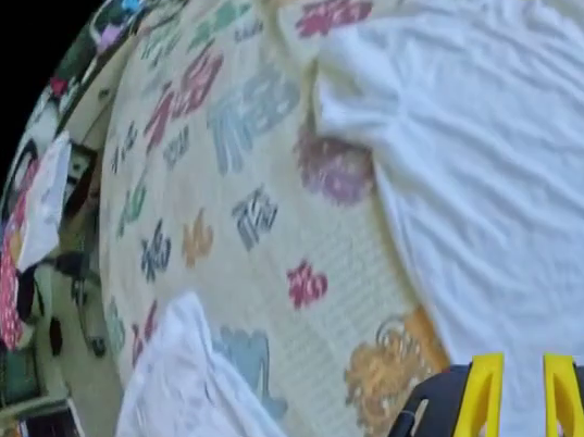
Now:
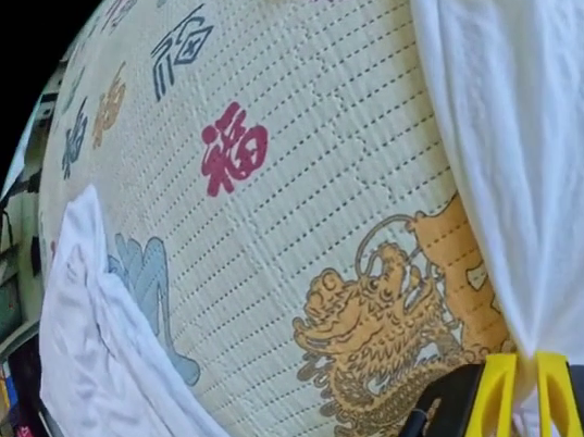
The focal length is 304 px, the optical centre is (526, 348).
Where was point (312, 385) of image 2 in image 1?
[352, 407]
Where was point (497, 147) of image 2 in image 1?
[434, 277]
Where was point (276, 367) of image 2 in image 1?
[333, 399]
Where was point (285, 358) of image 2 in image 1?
[338, 393]
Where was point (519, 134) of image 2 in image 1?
[443, 268]
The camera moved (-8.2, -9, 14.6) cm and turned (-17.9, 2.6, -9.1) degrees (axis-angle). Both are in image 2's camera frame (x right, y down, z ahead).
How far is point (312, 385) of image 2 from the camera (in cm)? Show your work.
In image 1: (352, 407)
Lens distortion: too large to triangulate
Depth ≈ 17.2 cm
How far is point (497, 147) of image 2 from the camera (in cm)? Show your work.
In image 1: (434, 277)
Lens distortion: too large to triangulate
Depth ≈ 14.0 cm
